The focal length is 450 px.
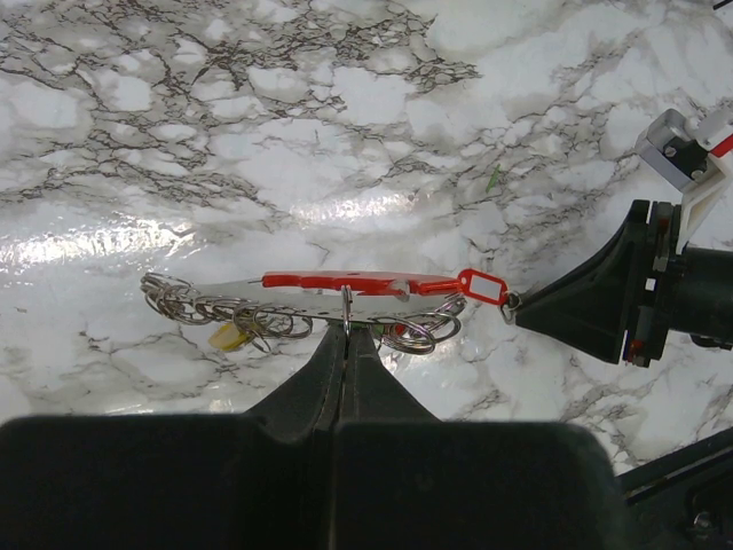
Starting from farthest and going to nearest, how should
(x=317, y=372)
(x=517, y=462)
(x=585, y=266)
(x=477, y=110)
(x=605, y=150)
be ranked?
(x=605, y=150)
(x=477, y=110)
(x=585, y=266)
(x=317, y=372)
(x=517, y=462)

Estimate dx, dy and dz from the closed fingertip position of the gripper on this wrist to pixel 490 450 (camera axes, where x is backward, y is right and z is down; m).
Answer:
(0.117, 0.015, -0.006)

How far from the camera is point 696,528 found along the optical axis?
0.468 meters

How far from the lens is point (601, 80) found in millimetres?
411

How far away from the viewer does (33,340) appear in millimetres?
253

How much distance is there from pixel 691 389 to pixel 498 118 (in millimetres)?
356

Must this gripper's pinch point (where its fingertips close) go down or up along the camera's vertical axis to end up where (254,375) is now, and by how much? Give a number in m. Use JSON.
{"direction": "down", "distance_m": 0.045}

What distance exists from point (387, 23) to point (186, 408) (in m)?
0.304

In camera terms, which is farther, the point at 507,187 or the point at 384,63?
the point at 507,187

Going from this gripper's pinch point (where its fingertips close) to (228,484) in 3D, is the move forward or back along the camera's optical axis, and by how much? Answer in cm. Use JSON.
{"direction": "back", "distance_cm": 11.5}

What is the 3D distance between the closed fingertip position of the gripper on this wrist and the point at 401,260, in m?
0.195

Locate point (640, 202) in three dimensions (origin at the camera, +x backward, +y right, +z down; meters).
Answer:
(-0.301, 0.184, -0.053)

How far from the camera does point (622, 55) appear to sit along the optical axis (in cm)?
42.0

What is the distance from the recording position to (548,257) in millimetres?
392

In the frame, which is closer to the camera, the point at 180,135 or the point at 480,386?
the point at 180,135

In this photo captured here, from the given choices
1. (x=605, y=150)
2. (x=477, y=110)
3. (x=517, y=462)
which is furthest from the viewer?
(x=605, y=150)

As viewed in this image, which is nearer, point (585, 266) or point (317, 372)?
point (317, 372)

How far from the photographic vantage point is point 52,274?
255 millimetres

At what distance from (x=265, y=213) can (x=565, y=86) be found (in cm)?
29.1

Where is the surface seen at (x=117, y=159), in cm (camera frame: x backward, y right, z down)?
(-26.6, -15.1, -7.2)

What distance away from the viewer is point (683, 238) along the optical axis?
0.262 m

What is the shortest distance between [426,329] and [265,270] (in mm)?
179

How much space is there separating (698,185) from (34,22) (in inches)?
15.12

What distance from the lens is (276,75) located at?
30.0cm

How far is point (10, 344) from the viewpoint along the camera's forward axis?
0.248 m

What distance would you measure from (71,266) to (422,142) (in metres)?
0.249

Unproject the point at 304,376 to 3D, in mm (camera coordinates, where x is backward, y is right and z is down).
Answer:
(-101, -15, 22)
